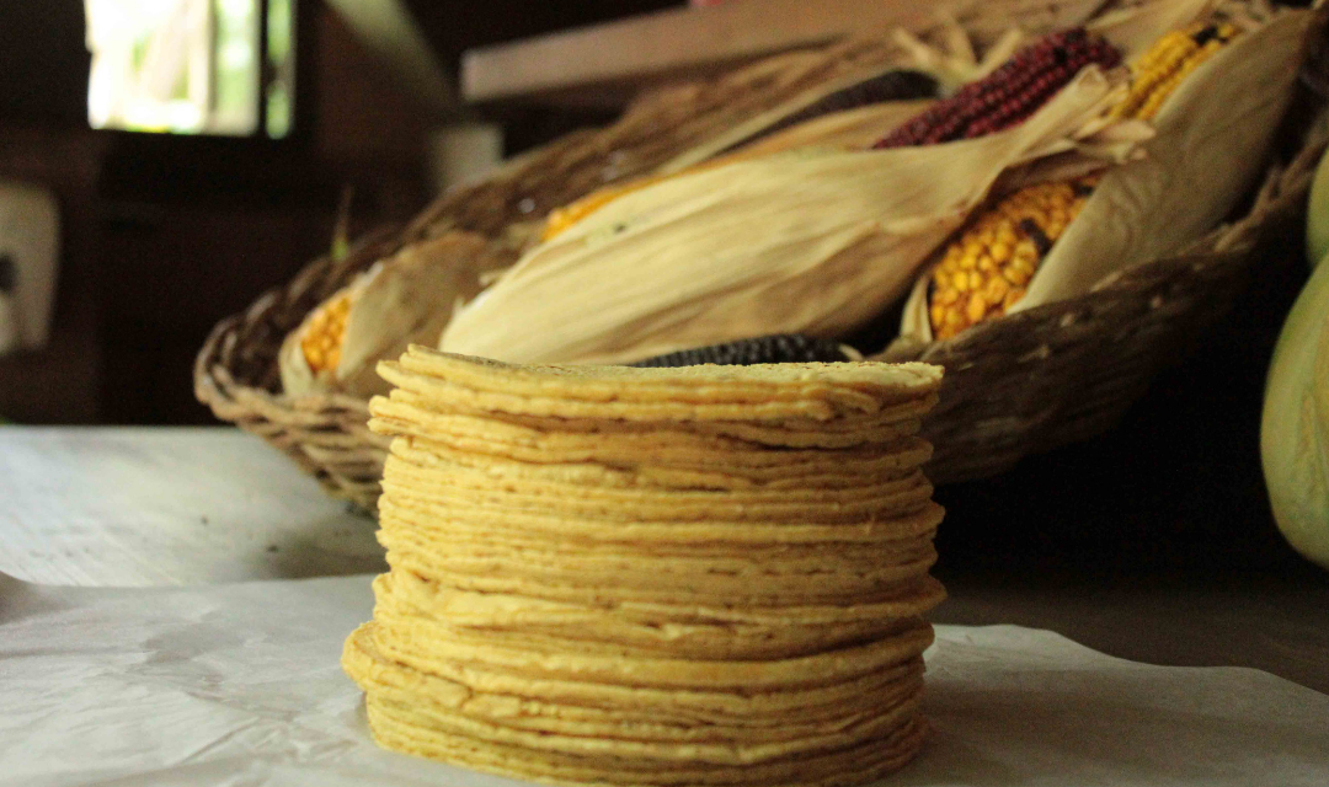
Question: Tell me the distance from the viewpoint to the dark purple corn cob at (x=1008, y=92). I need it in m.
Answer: 0.674

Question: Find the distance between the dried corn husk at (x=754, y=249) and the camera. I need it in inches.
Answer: 25.3

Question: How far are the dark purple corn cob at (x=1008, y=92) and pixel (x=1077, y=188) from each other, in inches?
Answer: 1.9

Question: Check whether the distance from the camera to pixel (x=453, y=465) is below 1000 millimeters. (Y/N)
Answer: Y

